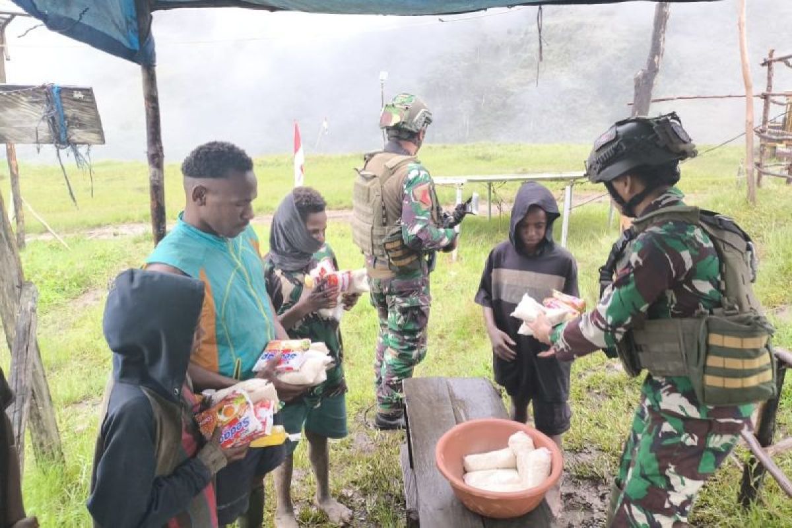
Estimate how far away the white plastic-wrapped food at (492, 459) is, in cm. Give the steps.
Edge pixels: (462, 462), (516, 457)
Physical span: about 22.1 cm
Apparent span = sqrt((516 - 462)^2 + (462 - 457)^2) = 54 px
Focal length: about 510 px
Depth = focal length * physical span / apparent span = 510 * 22.1 / 54 = 208.7 cm
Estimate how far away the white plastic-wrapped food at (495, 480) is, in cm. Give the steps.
Edge pixels: (465, 482), (519, 477)
Physical span: about 21.7 cm
Apparent span = sqrt((519 - 465)^2 + (482 - 477)^2) = 54 px
Depth = focal length * physical span / apparent span = 510 * 21.7 / 54 = 204.9 cm
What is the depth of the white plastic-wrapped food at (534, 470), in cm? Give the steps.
Edge pixels: (534, 448), (534, 487)
Physical span: about 15.1 cm
Apparent span = 487 - 448 = 39 px
Depth = focal length * physical span / apparent span = 510 * 15.1 / 39 = 197.5 cm
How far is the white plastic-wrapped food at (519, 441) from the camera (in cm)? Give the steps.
Edge pixels: (508, 447), (531, 438)
Physical span: about 10.6 cm
Apparent span = sqrt((531 - 508)^2 + (447 - 438)^2) = 25 px
Depth = focal length * physical span / apparent span = 510 * 10.6 / 25 = 216.2 cm
